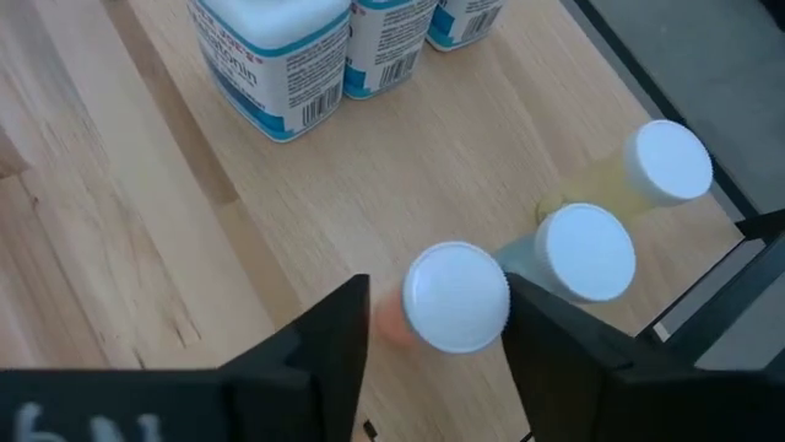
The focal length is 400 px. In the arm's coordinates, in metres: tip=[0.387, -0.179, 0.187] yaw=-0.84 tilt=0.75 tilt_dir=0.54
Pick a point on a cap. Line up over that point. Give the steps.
Cap: pixel (456, 290)
Spot straight below the gripper: (436, 292)
Offset right in the picture ≈ -0.001 m
Offset up in the picture ≈ -0.004 m
Picture right, in the arm's axes = (cos(yaw), sin(yaw)) = (cos(-0.84), sin(-0.84)) = (0.667, -0.745)
Picture up, in the arm's axes = (-sin(yaw), cos(yaw)) = (0.745, 0.667)
Move = offset right · picture right + offset up · picture up = -0.001 · (0.667, -0.745) + (-0.004) · (0.745, 0.667) = (-0.004, -0.002) m
Target = tip + move = (0.387, -0.179) + (-0.004, -0.002) = (0.383, -0.181) m
Length of the move = √((-0.004)² + (-0.002)²) = 0.004 m
Lined up already (within 0.02 m)? 0.004 < 0.02, so yes
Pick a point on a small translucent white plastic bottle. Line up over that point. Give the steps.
Small translucent white plastic bottle: pixel (653, 176)
Spot straight below the gripper: (436, 292)
Offset right in the picture ≈ 0.065 m
Offset up in the picture ≈ 0.035 m
Picture right, in the arm's axes = (cos(yaw), sin(yaw)) = (cos(-0.84), sin(-0.84)) = (0.667, -0.745)
Picture up, in the arm's axes = (-sin(yaw), cos(yaw)) = (0.745, 0.667)
Move = offset right · picture right + offset up · picture up = 0.065 · (0.667, -0.745) + 0.035 · (0.745, 0.667) = (0.069, -0.025) m
Target = tip + move = (0.387, -0.179) + (0.069, -0.025) = (0.456, -0.204) m
Length of the move = √(0.069² + (-0.025)²) = 0.073 m
Lined up already (within 0.02 m)? 0.073 ≥ 0.02, so no
